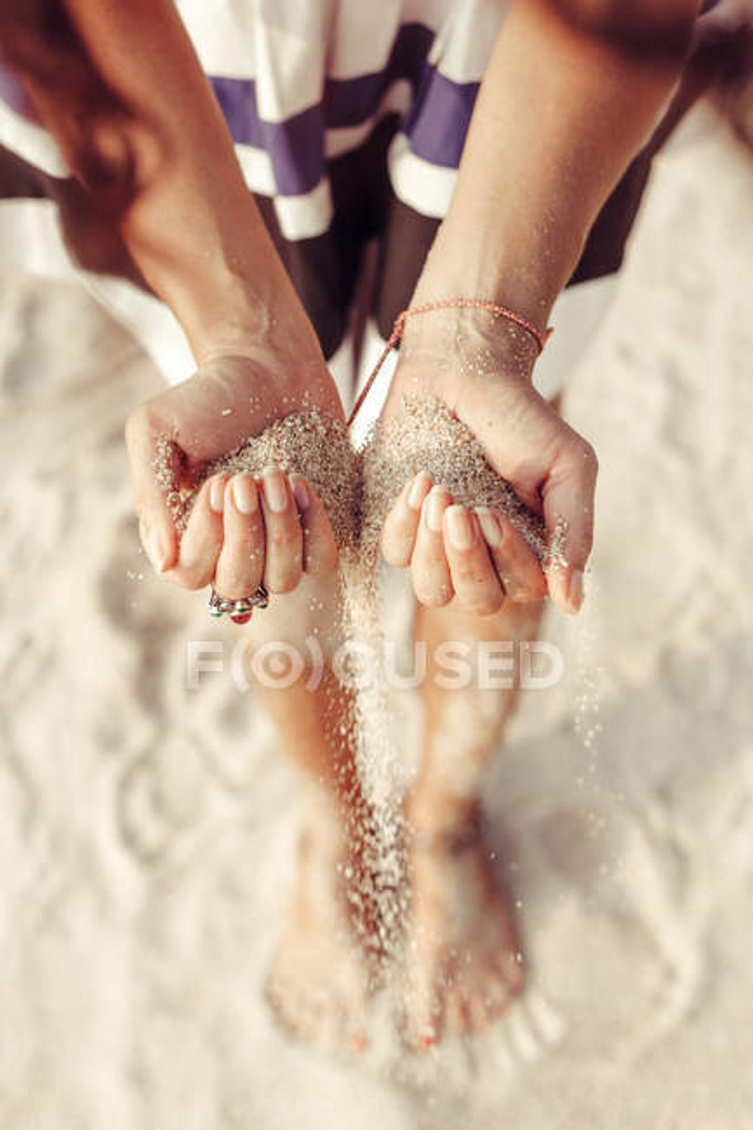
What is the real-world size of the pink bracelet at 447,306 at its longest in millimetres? roughly 75 mm
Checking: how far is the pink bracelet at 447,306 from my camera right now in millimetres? roughly 481 mm
